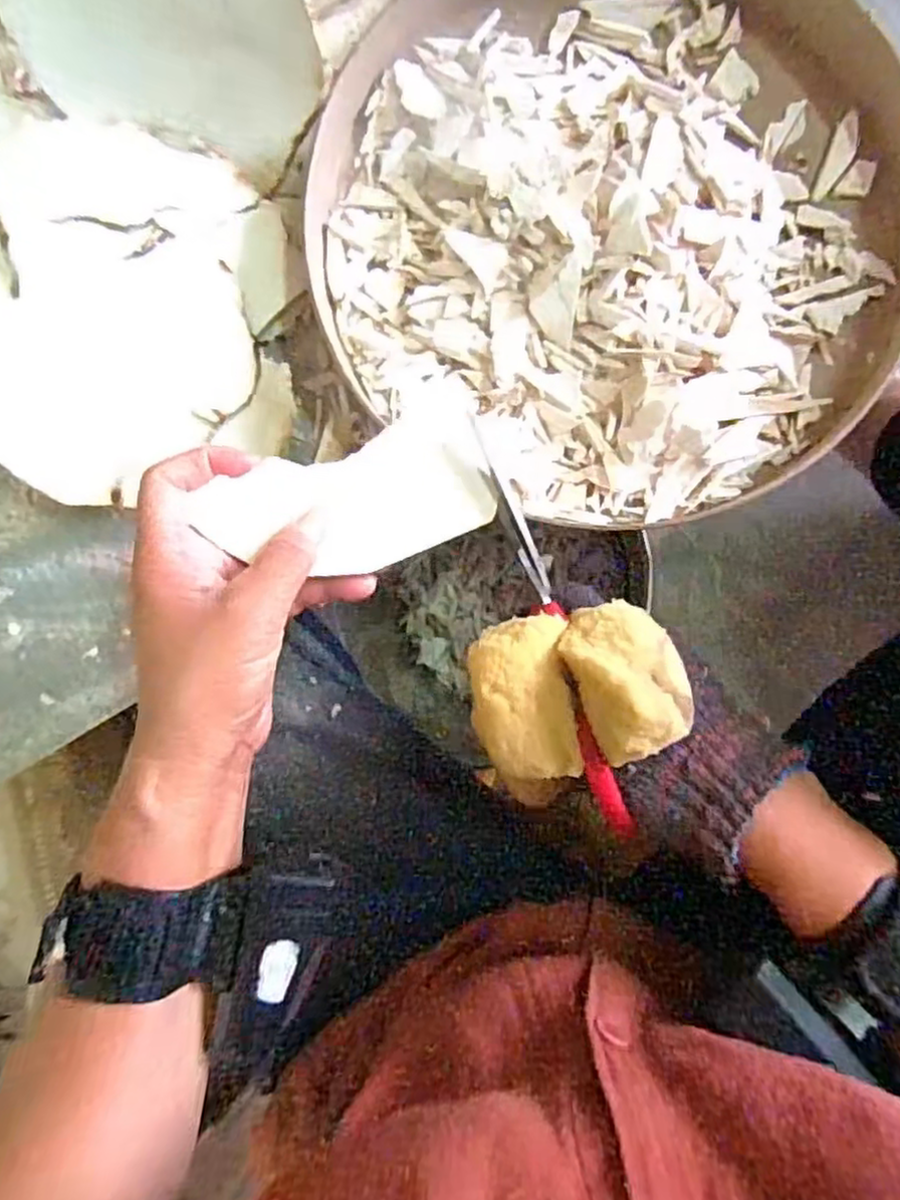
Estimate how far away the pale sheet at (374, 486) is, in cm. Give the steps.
Edges: (219, 550), (513, 429)
Physical size ≈ 14.0 cm
Apparent size = √((513 - 219)² + (550 - 429)²) = 318 px
Focal length ≈ 710 px
Depth = focal length · physical size / apparent size = 710 · 14.0 / 318 = 31.3 cm
